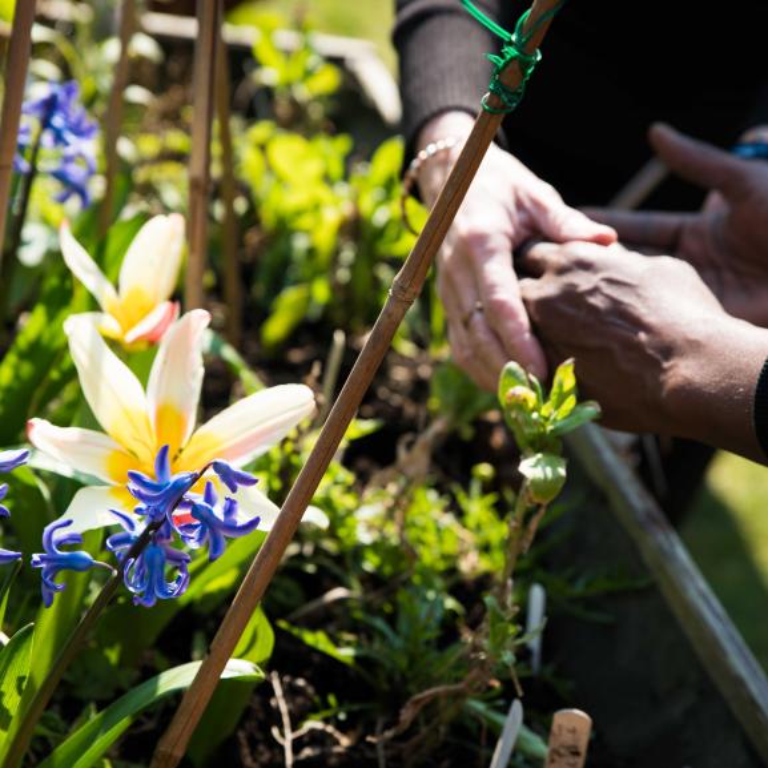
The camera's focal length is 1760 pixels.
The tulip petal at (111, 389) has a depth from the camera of 0.67 meters.
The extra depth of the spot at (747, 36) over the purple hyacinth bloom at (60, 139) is 0.20 meters.
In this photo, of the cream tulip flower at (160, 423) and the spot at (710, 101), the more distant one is the spot at (710, 101).
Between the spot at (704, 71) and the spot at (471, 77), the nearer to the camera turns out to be the spot at (471, 77).
